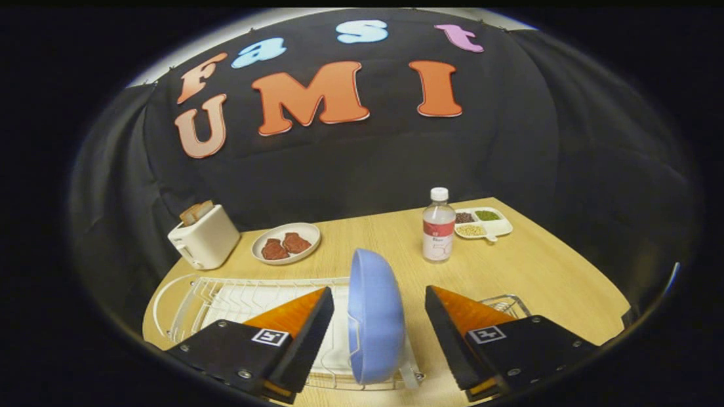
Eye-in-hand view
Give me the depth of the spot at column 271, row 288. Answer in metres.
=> 0.387 m
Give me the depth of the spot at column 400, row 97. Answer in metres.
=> 0.529 m
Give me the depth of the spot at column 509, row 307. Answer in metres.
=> 0.233 m
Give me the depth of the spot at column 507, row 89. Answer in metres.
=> 0.484 m
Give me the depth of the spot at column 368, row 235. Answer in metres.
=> 0.537 m
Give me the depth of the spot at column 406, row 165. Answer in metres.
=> 0.618 m
